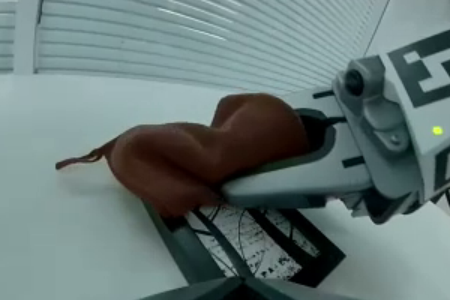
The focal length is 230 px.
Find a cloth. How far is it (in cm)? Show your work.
Position in the image: (176, 167)
Opposite edges: (171, 123), (199, 205)
Size in pixels = √((199 − 171)² + (205 − 123)²) = 87 px
Actual size ≈ 6.1 cm
Distance from the camera = focal length × actual size / size in pixels = 230 × 6.1 / 87 = 16.1 cm
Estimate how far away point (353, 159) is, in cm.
14.1
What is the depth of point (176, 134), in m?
0.145
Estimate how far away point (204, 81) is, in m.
0.512
